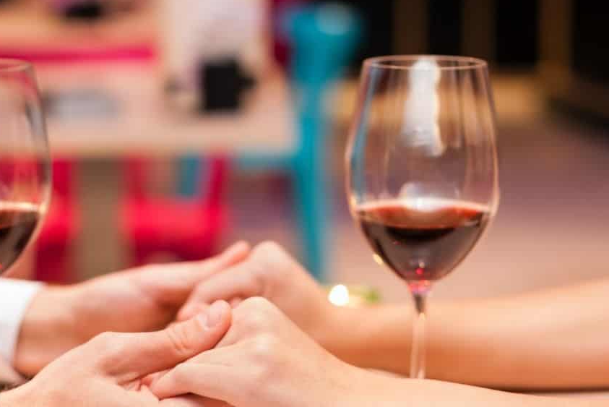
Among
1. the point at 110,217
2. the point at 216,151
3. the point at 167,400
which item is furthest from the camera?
the point at 110,217

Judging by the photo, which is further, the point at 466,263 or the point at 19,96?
the point at 466,263

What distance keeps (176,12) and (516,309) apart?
7.70ft

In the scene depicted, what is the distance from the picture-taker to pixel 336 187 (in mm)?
6625

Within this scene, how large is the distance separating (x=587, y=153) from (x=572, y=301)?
6.32m

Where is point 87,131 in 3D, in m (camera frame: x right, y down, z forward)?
(-0.50, -0.17, 2.88)

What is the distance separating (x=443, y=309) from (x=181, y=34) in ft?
7.60

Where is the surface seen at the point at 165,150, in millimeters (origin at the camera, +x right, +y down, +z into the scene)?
(-317, -120, 2871)

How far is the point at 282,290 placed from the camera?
1.13 metres

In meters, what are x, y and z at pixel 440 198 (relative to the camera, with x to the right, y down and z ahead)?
(0.10, 0.00, 0.92)

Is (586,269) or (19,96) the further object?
(586,269)

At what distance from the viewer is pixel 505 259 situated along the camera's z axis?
4.90 meters

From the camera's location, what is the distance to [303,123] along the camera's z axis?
393cm

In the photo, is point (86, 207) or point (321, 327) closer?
point (321, 327)

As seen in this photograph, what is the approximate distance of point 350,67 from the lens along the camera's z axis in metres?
9.94

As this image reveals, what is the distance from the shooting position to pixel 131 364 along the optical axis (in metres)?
0.86

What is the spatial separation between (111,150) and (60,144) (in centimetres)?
12

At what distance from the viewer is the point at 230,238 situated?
5073mm

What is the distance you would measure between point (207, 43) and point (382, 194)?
254cm

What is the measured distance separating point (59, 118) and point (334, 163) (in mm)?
4400

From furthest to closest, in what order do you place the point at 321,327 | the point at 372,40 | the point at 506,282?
the point at 372,40, the point at 506,282, the point at 321,327

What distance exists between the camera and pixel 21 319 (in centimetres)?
119

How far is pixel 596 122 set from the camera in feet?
27.4
